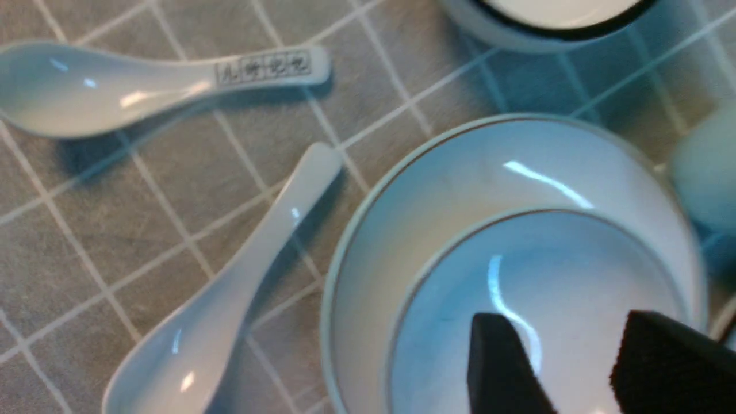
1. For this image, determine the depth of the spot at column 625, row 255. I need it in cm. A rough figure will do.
26cm
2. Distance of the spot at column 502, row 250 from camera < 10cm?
no
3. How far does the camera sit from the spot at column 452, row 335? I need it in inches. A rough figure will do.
10in
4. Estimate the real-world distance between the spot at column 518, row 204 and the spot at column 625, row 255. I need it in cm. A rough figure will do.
6cm
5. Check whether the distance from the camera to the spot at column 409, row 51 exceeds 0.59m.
no
